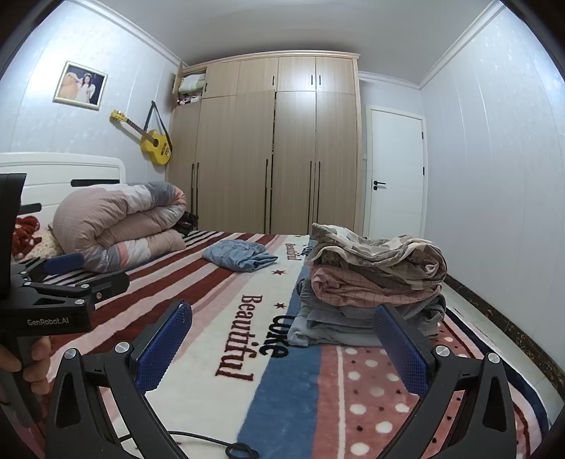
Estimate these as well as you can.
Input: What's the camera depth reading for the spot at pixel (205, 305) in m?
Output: 0.46 m
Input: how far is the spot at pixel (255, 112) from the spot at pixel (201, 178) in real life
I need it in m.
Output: 0.90 m
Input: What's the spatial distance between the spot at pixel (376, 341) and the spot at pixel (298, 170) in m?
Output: 1.89 m
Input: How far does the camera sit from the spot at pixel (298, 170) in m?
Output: 2.01 m
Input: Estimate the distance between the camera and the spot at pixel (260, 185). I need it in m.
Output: 2.08 m
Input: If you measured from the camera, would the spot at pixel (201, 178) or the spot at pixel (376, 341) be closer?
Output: The spot at pixel (376, 341)
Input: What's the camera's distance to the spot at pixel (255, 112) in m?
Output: 1.94 m
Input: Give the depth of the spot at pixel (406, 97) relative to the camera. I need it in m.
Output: 2.10 m
